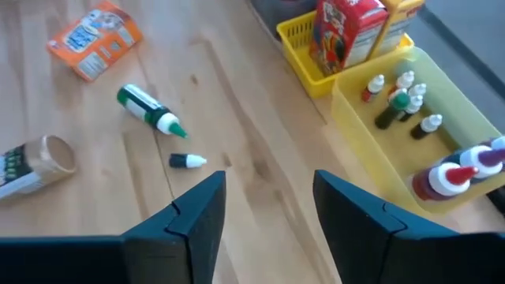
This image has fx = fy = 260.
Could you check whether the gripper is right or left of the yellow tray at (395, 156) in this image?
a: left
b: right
a

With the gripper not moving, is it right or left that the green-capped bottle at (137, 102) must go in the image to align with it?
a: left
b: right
b

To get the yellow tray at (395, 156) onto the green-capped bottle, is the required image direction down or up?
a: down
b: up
b

